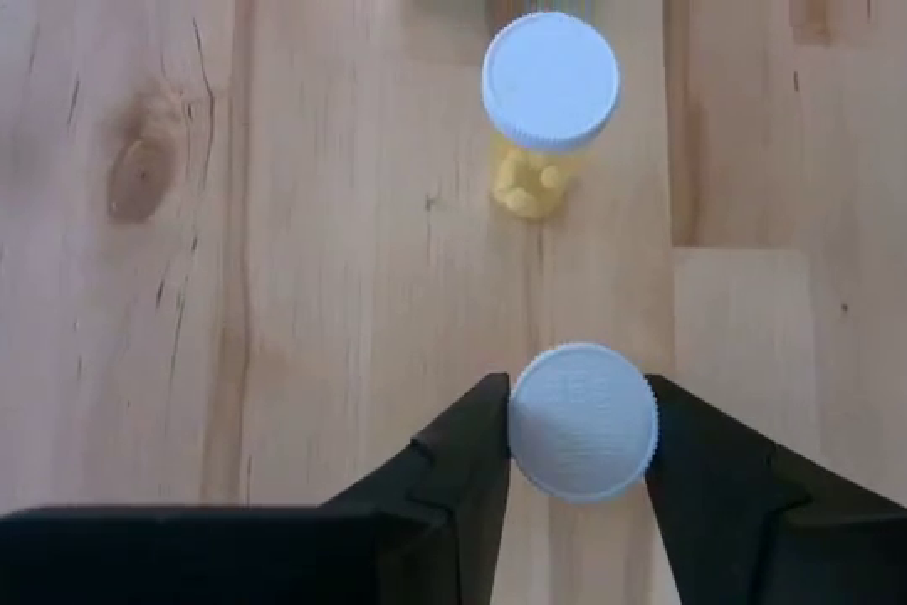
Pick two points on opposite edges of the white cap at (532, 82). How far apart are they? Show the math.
True size ≈ 2.6 cm
Opposite edges: (482, 82), (618, 82)
Apparent size = 618 - 482 = 136 px
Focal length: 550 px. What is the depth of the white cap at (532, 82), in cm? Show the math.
Distance from the camera = focal length · true size / apparent size = 550 · 2.6 / 136 = 10.5 cm
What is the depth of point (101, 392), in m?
0.147
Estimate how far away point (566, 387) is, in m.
0.093
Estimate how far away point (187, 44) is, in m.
0.161
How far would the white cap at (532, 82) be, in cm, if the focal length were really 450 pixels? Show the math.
Distance from the camera = focal length · true size / apparent size = 450 · 2.6 / 136 = 8.6 cm
